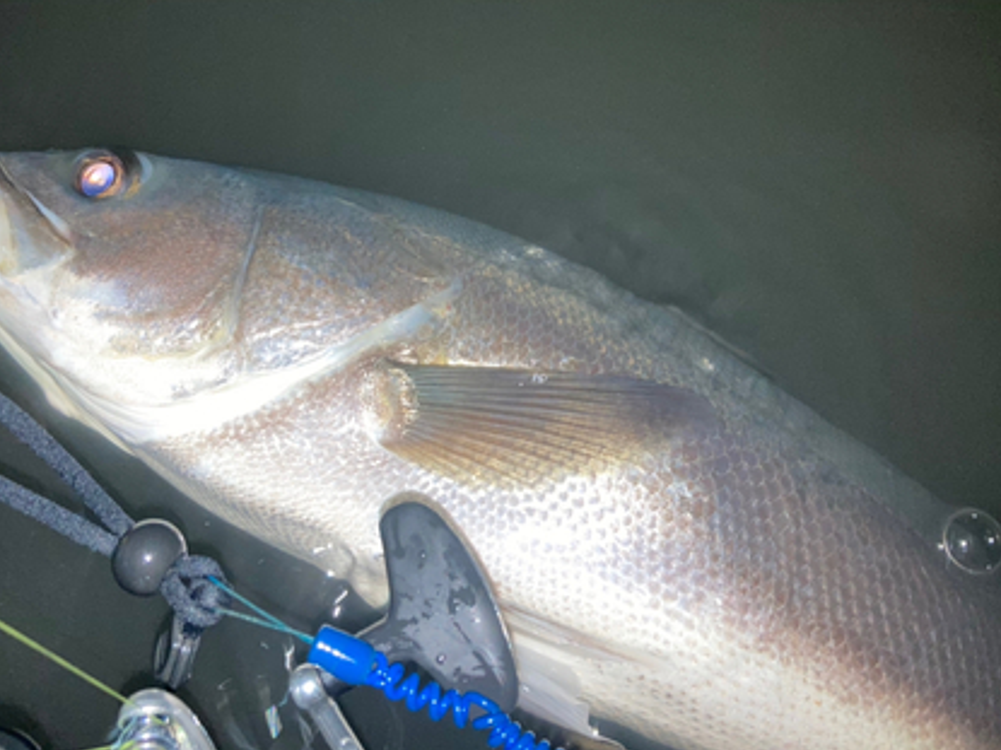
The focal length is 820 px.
Measured side to side, is the knot in rope larger than 3 centimeters? True or false?

False.

